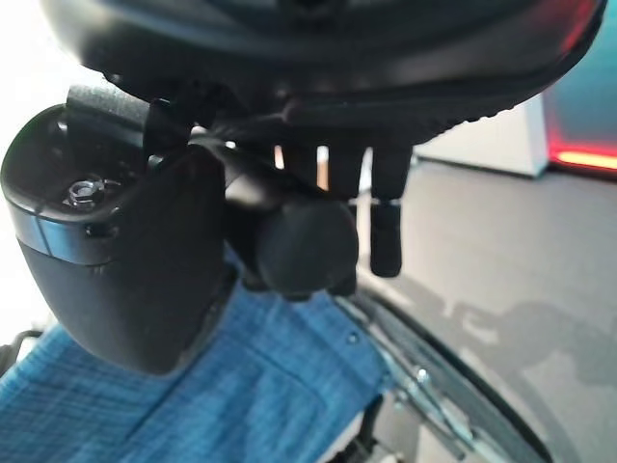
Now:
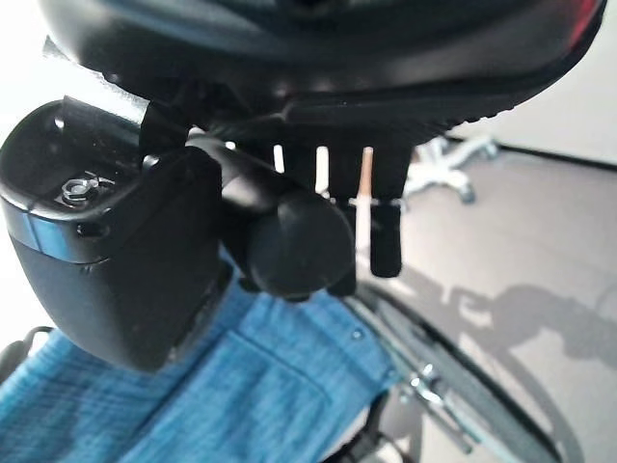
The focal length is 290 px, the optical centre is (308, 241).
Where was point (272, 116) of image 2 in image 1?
on the gripper
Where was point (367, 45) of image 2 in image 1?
on the gripper
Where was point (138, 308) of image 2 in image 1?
on the gripper
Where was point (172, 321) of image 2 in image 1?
on the gripper
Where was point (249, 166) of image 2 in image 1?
on the gripper
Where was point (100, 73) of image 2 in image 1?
on the gripper
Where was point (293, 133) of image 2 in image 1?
on the gripper
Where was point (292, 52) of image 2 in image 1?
on the gripper
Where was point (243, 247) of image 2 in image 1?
on the gripper
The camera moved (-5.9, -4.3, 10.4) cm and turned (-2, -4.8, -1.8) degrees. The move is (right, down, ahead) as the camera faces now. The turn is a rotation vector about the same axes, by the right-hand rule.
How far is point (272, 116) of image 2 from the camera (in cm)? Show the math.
Match in image 1: it moves with the camera, so can't triangulate
Depth ~ 6.4 cm
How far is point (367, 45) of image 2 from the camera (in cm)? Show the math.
Match in image 1: it moves with the camera, so can't triangulate
Depth ~ 4.7 cm
